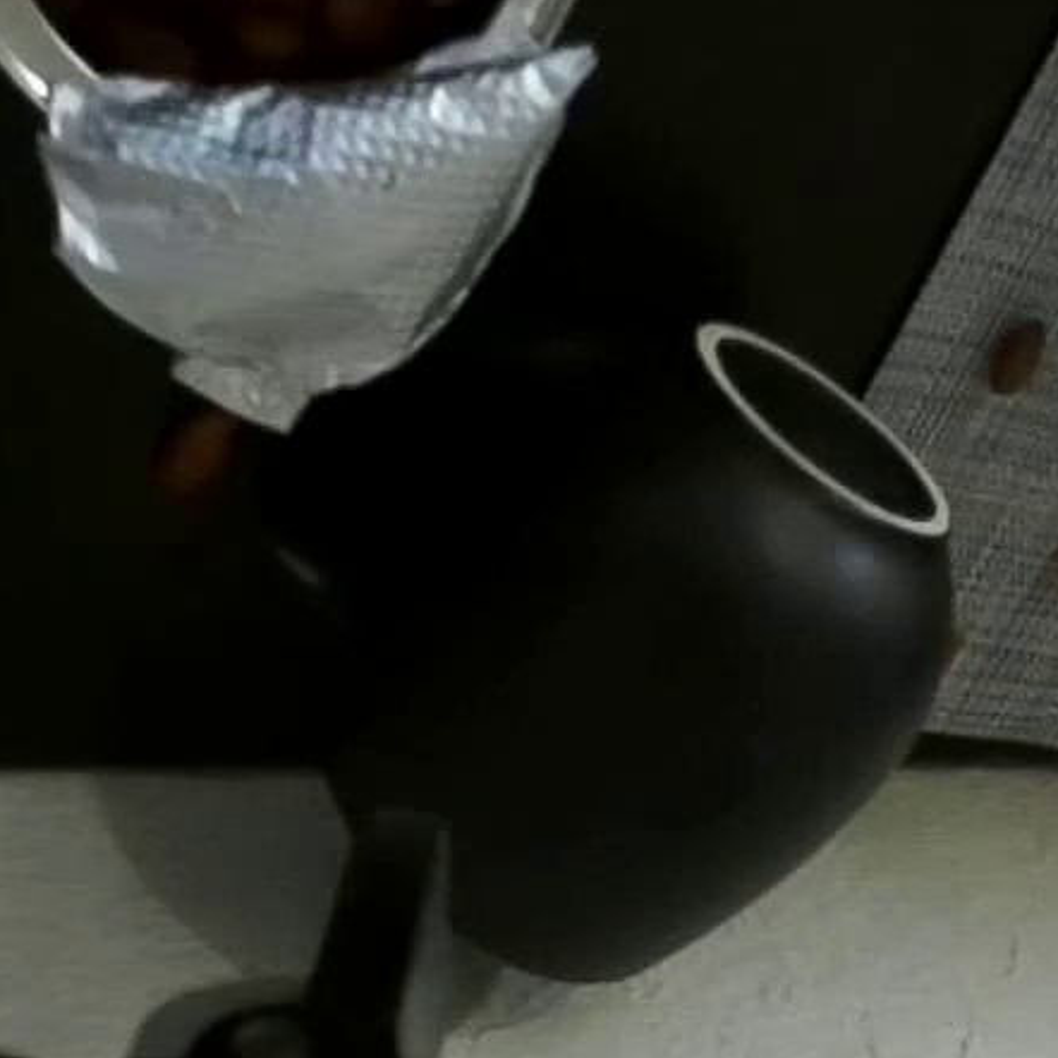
Tell me the distance from the viewpoint to the peeled foil lid.
[1] 210.5 centimetres
[2] 101.0 centimetres
[3] 48.5 centimetres
[4] 23.3 centimetres
[4] 23.3 centimetres
How long is the peeled foil lid in actual size?
[1] 6.2 centimetres
[2] 12.8 centimetres
[1] 6.2 centimetres
narrower than 10 centimetres, the peeled foil lid?
[1] No
[2] Yes
[2] Yes
